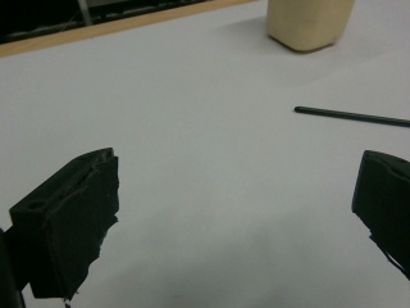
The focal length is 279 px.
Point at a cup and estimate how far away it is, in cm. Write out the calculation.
Location: (310, 22)
Edges: (267, 26), (346, 26)
Apparent size = 346 - 267 = 79 px
Real size ~ 9.9 cm
Depth = focal length * real size / apparent size = 279 * 9.9 / 79 = 35.0 cm
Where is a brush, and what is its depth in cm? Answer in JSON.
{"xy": [381, 119], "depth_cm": 25.9}
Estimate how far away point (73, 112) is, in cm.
27.2
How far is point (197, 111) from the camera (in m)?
0.273
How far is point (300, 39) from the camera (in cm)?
33.7
